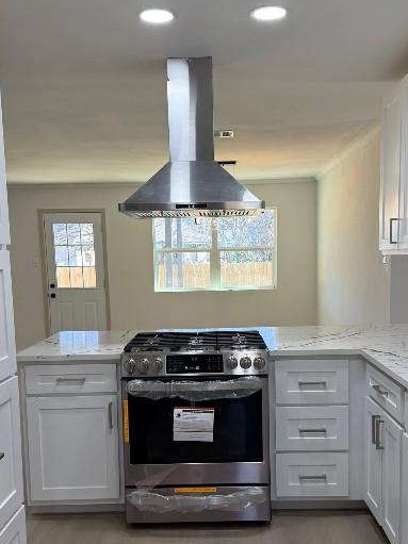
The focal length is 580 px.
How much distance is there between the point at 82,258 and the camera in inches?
313

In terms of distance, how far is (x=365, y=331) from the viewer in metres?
3.29

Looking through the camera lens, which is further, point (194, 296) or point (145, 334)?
point (194, 296)

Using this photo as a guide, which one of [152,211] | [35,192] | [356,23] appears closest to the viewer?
[356,23]

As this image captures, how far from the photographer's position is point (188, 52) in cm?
285

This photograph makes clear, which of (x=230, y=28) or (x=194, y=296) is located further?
(x=194, y=296)

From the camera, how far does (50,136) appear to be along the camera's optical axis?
479cm

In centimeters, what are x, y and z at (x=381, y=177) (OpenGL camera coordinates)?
(101, 53, -330)

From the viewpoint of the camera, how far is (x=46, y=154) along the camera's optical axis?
18.3ft

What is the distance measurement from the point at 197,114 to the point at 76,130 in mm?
1732

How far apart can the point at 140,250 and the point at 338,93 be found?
4.67 m

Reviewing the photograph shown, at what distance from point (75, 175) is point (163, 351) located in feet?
15.6

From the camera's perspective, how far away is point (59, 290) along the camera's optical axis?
791cm

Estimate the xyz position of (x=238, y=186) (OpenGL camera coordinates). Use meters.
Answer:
(0.18, 0.45, -3.10)

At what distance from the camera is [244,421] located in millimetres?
2742

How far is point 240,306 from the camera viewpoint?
311 inches

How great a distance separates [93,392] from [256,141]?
302 centimetres

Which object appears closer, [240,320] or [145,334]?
[145,334]

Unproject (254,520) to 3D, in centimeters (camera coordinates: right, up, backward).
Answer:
(25, -122, -274)

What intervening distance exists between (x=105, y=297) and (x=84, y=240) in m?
0.83

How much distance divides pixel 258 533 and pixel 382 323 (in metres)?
2.36

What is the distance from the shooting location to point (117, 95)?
3.56 meters

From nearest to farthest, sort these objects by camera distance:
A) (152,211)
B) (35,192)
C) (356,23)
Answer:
(356,23) < (152,211) < (35,192)
